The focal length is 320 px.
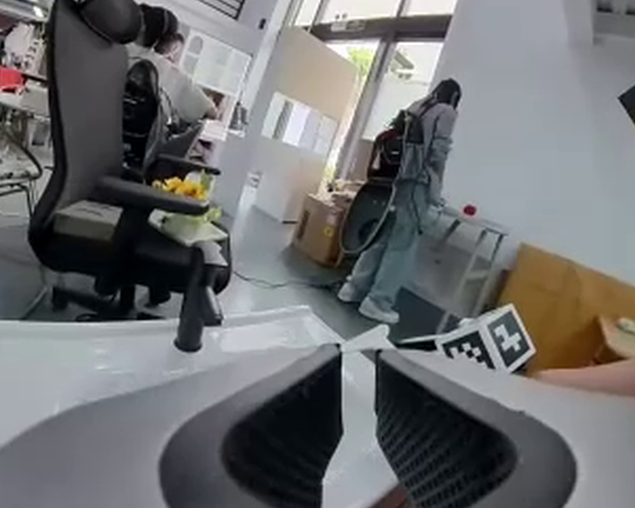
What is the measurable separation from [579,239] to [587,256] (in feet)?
0.45

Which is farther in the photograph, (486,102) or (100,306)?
(486,102)

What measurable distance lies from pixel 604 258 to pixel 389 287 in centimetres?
157.7

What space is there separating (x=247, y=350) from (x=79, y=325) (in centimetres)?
27.7

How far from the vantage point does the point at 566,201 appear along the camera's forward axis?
189.6 cm

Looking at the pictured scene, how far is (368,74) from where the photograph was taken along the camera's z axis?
11.115ft

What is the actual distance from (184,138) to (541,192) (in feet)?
7.83

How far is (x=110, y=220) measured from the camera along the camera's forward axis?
812 mm

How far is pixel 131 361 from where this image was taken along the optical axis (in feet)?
1.45

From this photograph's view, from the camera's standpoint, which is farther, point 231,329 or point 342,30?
point 342,30

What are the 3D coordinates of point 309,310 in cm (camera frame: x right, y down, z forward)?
(-2.1, 13.4, 75.3)

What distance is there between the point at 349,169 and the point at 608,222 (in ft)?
8.80

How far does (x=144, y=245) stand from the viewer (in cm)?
82.9

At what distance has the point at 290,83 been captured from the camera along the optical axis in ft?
8.99

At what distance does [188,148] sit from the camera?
51.38 inches

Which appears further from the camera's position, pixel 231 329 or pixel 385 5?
pixel 385 5

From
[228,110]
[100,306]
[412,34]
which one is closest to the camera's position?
[100,306]

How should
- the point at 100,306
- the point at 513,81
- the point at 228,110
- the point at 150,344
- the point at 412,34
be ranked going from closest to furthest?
the point at 150,344
the point at 100,306
the point at 513,81
the point at 412,34
the point at 228,110

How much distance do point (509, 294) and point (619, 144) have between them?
1.40 meters

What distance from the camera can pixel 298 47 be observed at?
2.59 m

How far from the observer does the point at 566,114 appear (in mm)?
1828

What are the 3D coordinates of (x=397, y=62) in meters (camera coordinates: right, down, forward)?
(0.914, -2.247, 3.206)

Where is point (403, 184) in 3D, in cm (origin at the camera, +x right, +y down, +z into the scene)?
(46.3, -37.0, 162.9)
